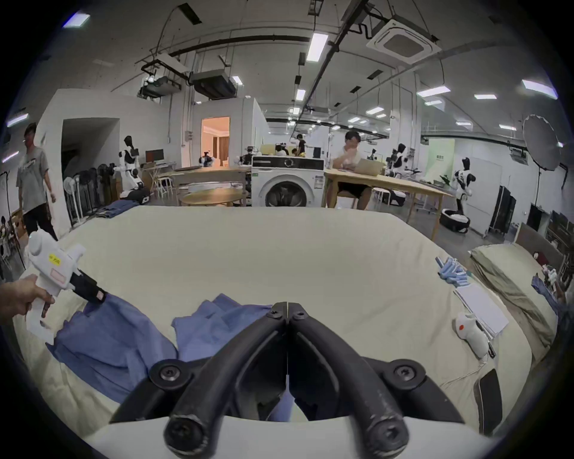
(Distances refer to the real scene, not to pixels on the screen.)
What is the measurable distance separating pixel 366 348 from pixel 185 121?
688.2 cm

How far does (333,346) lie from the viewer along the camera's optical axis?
7.4 centimetres

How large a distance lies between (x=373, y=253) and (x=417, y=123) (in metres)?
7.227

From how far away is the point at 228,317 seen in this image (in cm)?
26.3

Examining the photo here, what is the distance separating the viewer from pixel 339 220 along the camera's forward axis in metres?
0.788

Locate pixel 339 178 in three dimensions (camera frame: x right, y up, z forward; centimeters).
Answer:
(44.5, 43.0, 135.4)

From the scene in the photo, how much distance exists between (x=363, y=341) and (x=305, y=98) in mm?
9225

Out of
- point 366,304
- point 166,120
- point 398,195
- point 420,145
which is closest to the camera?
point 366,304

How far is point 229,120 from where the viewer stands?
16.637ft

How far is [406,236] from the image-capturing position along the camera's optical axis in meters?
0.652

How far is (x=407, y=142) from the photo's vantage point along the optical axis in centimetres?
468.7

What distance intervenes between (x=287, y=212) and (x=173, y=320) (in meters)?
0.698

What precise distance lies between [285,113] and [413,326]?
29.930 feet

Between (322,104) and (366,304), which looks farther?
(322,104)

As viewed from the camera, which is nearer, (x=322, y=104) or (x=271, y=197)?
(x=271, y=197)

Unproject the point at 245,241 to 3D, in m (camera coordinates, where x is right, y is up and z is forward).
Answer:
(-0.135, -0.040, 0.548)

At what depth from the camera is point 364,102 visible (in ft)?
20.238

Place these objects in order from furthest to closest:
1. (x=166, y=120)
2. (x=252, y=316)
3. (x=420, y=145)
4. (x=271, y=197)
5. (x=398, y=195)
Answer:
(x=420, y=145) > (x=166, y=120) > (x=398, y=195) > (x=271, y=197) > (x=252, y=316)

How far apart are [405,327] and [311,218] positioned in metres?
0.609

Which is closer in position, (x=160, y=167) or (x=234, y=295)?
(x=234, y=295)

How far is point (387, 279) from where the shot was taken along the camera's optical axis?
1.266ft

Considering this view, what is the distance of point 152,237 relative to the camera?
524 mm

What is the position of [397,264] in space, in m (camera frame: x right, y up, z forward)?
(0.348, -0.108, 0.454)
